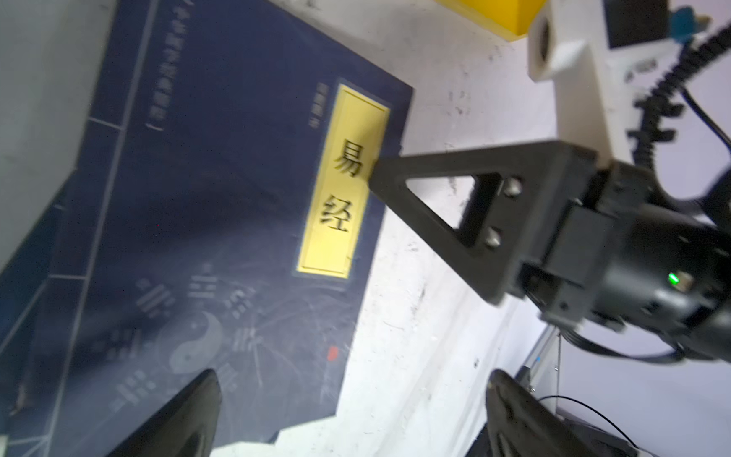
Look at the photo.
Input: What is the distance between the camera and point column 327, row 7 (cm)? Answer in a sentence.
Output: Point column 327, row 7 sits about 16.3cm away.
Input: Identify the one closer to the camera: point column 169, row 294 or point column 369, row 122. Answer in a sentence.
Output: It looks like point column 169, row 294 is nearer.
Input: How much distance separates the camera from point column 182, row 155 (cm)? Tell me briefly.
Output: Roughly 11.3cm.
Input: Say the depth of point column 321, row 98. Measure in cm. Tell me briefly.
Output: Looks like 14.6cm.
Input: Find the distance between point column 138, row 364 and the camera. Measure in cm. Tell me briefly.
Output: 11.5cm.
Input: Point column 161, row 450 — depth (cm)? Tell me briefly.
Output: 6.3cm.
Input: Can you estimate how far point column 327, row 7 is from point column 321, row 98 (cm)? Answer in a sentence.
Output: That's roughly 6.0cm.
